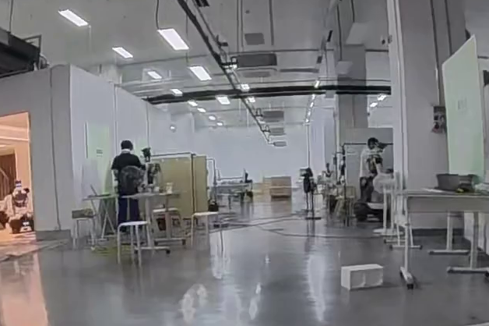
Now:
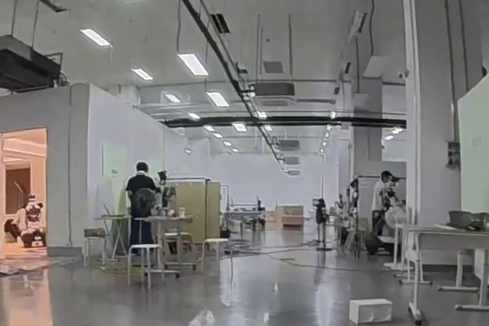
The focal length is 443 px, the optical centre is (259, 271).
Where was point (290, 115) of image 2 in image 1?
[274, 86]
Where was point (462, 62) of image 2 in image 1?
[445, 25]
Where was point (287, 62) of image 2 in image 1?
[268, 32]
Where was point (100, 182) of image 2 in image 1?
[85, 163]
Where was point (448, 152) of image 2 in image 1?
[434, 116]
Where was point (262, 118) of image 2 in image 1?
[245, 91]
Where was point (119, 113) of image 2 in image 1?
[101, 93]
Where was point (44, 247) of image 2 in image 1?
[33, 232]
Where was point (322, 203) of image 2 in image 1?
[309, 172]
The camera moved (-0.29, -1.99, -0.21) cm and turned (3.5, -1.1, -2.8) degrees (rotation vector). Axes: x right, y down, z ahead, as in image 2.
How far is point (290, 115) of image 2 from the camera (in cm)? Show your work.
Match in image 1: (274, 86)
Lens distortion: too large to triangulate
Estimated depth: about 733.2 cm
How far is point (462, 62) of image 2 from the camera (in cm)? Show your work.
Match in image 1: (445, 25)
Lens distortion: too large to triangulate
Estimated depth: about 539.6 cm
